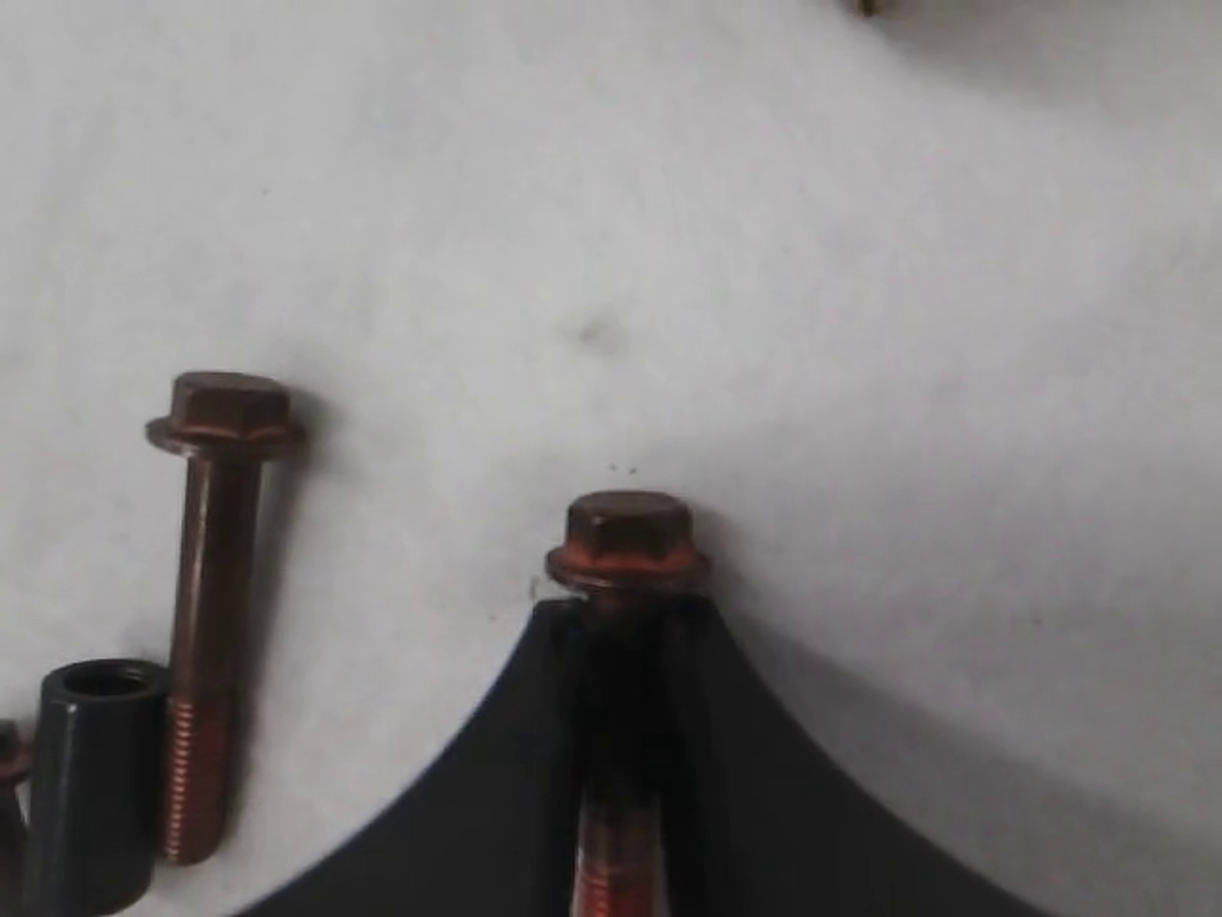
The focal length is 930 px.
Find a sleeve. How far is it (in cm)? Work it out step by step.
Position in the image: (96, 784)
Edges: (29, 784), (162, 792)
Size in pixels = sqrt((162 - 29)**2 + (792 - 784)**2) = 133 px
Physical size ~ 2.0 cm
Depth = focal length * physical size / size in pixels = 930 * 2.0 / 133 = 14.0 cm
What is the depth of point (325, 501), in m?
0.14
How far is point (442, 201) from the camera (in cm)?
12.9
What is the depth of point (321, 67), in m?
0.13
